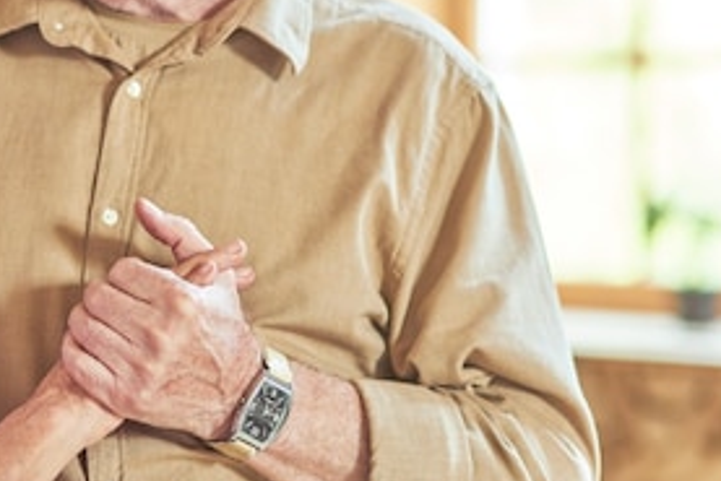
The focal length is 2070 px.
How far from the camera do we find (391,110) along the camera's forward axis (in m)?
1.92

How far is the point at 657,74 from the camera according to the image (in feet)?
13.3

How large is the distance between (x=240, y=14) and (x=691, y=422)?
185 centimetres

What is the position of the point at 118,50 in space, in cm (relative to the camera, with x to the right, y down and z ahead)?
(-23, -18, 192)

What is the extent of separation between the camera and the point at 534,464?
190cm

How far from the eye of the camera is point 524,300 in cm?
191

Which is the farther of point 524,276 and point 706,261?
point 706,261

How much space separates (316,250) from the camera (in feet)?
6.17

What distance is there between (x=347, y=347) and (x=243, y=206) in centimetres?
16

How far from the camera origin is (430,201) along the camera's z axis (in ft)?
6.31

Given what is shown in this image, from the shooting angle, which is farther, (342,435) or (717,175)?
(717,175)

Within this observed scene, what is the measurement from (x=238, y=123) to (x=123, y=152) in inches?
4.3

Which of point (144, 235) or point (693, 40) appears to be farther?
point (693, 40)

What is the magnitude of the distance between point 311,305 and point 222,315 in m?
0.17

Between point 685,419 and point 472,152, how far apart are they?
1747 millimetres

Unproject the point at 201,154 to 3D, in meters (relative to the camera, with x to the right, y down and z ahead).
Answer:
(-0.15, -0.08, 1.90)

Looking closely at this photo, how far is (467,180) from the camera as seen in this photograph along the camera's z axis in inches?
75.7

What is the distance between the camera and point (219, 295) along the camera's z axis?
68.5 inches

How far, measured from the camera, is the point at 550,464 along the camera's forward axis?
1.91 meters

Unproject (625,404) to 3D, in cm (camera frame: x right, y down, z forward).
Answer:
(46, 28, 362)

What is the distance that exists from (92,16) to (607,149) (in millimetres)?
2317
